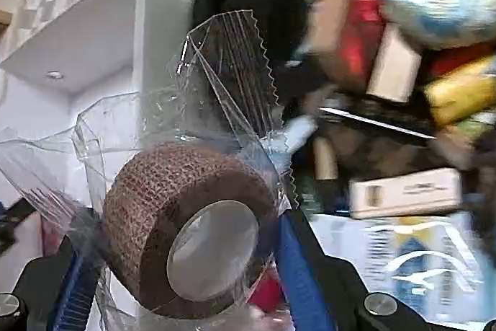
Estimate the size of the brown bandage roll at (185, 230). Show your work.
Physical size ≈ 4.1 cm
Endpoints: (153, 311), (217, 152)
Apparent size = √((217 - 153)² + (311 - 152)²) = 171 px
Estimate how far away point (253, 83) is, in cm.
13.1
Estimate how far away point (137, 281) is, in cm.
9.1
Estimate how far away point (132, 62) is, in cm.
48.5
